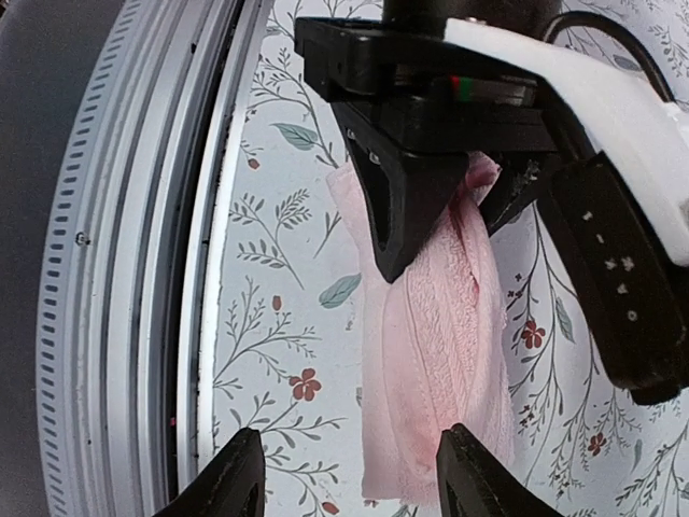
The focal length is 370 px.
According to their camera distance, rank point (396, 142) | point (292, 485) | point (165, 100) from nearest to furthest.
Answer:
point (396, 142), point (292, 485), point (165, 100)

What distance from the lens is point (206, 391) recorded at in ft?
0.71

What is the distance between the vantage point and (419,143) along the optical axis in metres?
0.09

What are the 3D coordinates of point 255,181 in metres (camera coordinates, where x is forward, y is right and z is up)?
(0.218, -0.056, 0.046)

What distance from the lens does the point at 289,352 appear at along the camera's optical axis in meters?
0.20

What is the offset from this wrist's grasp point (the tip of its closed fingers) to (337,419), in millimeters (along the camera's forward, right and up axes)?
(98, -6, -39)

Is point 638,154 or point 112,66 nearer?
point 638,154

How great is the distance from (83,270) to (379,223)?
0.724 ft

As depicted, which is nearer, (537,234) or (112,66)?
(537,234)

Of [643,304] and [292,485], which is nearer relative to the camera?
[643,304]

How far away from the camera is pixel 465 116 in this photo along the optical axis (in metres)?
0.09

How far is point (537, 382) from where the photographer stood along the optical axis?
7.13 inches

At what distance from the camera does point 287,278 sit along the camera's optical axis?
0.21 meters

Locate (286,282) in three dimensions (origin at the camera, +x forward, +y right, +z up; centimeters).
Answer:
(20.6, -3.4, -1.5)

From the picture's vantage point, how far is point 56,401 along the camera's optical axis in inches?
8.29

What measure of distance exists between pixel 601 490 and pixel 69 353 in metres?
0.38

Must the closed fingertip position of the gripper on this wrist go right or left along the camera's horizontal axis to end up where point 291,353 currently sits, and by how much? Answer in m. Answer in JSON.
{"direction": "left", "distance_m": 0.032}

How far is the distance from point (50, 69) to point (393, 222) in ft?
1.36

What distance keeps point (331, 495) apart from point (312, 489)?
0.01 metres

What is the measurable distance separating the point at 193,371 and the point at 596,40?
1.285 feet

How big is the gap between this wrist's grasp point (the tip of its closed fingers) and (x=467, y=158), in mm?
85

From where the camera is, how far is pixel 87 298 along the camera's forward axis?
0.719 feet

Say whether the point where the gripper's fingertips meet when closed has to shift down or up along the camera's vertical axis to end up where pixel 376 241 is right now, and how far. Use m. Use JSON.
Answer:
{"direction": "up", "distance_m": 0.058}

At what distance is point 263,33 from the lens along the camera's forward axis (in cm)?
23.8

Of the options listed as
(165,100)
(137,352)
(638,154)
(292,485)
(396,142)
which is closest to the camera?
(638,154)

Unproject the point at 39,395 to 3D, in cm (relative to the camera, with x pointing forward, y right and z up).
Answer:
(21.3, -25.3, -11.5)

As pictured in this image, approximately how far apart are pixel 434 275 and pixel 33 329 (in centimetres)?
30.9
